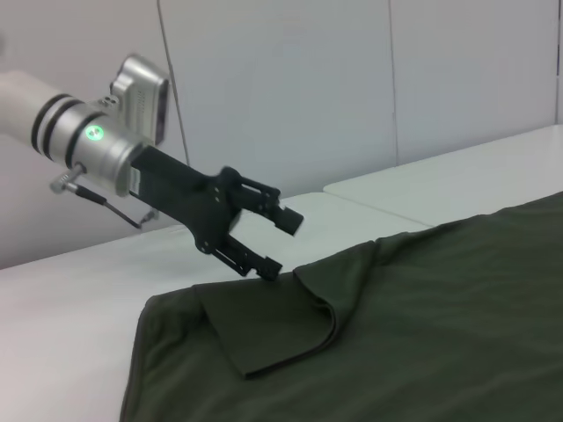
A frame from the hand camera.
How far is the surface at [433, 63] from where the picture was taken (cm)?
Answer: 95.0 cm
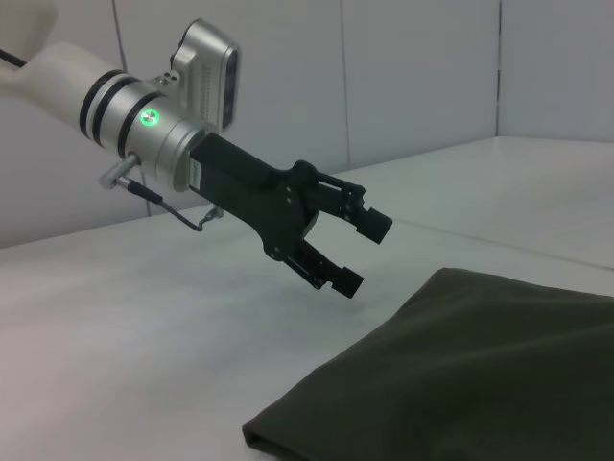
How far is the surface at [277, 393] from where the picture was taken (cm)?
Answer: 36.4 cm
